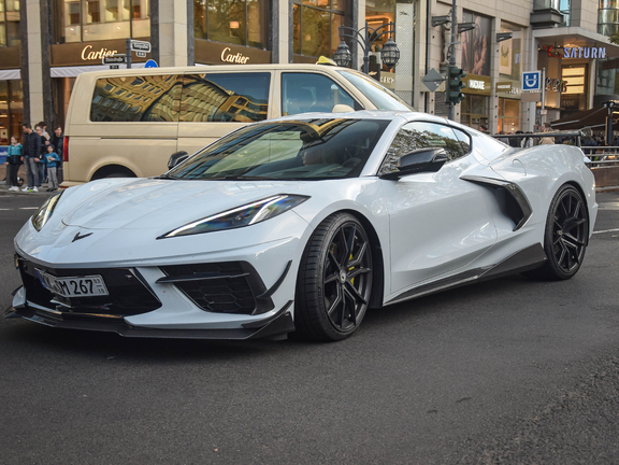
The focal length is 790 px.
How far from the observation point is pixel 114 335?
13.9 feet

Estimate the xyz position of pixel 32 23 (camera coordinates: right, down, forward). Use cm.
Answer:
(-872, -659, 2478)

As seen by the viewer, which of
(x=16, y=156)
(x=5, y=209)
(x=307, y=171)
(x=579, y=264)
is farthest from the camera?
(x=16, y=156)

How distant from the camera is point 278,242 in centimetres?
376

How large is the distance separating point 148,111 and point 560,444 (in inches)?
319

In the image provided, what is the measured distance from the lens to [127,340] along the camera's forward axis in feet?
13.6

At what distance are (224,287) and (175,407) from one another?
0.75 meters

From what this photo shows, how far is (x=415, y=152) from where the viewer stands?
454 centimetres

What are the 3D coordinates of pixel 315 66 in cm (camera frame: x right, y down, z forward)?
(7, -194, 920)

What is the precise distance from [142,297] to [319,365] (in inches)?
35.1

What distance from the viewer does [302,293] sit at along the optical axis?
154 inches

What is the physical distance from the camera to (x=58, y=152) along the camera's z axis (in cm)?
2064

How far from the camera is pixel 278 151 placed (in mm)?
4897

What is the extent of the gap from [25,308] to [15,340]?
201 mm

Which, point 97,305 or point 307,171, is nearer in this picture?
point 97,305

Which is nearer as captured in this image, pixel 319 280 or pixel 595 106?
pixel 319 280

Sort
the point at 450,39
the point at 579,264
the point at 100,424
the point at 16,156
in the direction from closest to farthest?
1. the point at 100,424
2. the point at 579,264
3. the point at 16,156
4. the point at 450,39

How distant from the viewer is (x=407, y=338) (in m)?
4.26

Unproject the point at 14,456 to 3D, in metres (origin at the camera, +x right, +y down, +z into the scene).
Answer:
(-0.98, 0.74, 2.60)

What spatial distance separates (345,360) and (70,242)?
147 centimetres

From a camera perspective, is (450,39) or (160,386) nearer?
(160,386)

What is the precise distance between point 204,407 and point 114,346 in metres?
1.09

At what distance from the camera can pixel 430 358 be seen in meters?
3.84
